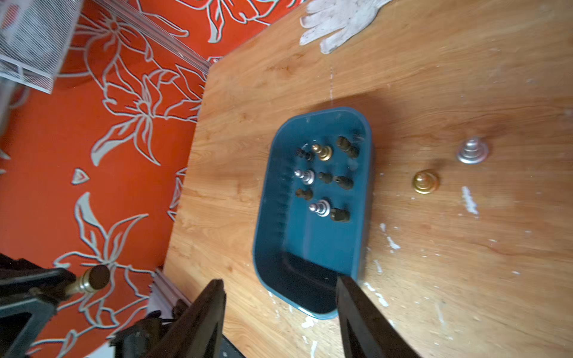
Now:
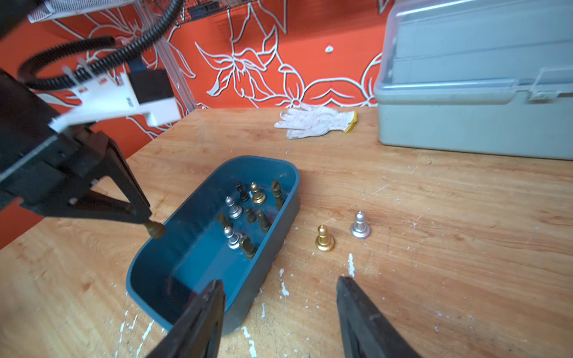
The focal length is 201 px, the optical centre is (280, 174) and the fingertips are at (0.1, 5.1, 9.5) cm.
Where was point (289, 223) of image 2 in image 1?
[373, 172]
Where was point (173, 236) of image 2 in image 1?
[267, 222]
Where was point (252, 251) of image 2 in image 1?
[345, 216]
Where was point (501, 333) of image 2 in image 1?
out of view
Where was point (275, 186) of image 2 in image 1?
[341, 142]
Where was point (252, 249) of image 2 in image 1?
[344, 214]
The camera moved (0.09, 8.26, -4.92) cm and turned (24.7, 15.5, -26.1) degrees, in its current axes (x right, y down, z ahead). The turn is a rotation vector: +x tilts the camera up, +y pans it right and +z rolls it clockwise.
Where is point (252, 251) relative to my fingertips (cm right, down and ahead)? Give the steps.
Same point in image 1: (345, 216)
Lens distortion: small
With the camera's turn undone = (345, 216) rotated by (-24.7, -15.5, 26.1) degrees = (246, 334)
Parallax in y = 334 - 251 = 83 px
Pixels from centre = 334 - 174 = 160 px
Depth = (focal length * move down - pixels from centre * move ahead) / parallax = (201 * 8.26 - 160 * (-4.92)) / 83 = (1660.26 - (-787.2)) / 83 = 2447.46 / 83 = 29.5 cm
Right of the camera: about -4.0 cm
Down from the camera: about 10.6 cm
Offset = (right, down, depth) - fingertips = (-4.0, 10.6, 29.5) - (0.1, 5.1, 9.5) = (-4.1, 5.5, 20.0) cm
Is that point where the fingertips would close? no
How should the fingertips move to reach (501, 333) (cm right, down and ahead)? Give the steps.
Same point in image 1: out of view, so can't triangulate
Depth by eye: about 18.4 cm
Right of the camera: about 20.3 cm
Down from the camera: about 13.6 cm
Offset = (right, down, depth) - fingertips = (20.3, 13.6, 18.4) - (0.1, 5.1, 9.5) = (20.2, 8.5, 8.9) cm
Is that point where the fingertips would close? no
